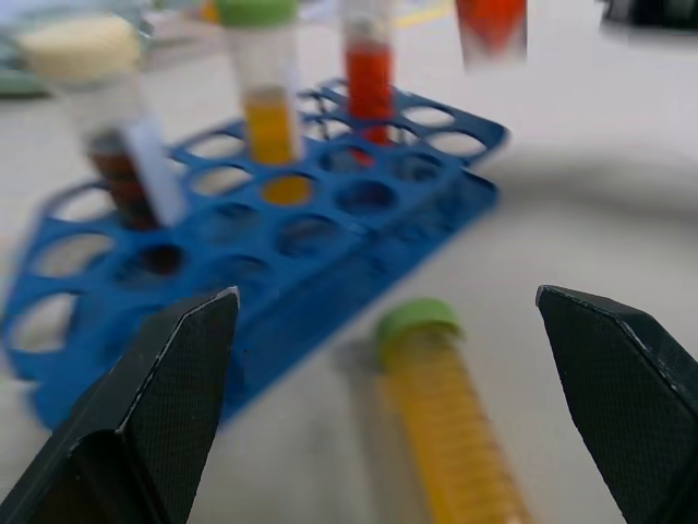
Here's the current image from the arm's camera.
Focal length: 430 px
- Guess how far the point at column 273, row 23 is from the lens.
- 180mm
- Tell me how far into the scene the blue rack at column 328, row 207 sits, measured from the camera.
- 193mm
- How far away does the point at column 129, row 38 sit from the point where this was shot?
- 145mm
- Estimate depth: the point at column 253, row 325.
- 155mm
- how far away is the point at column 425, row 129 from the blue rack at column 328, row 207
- 88mm
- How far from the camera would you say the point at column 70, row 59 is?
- 135mm
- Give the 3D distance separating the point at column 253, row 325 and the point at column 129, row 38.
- 107mm
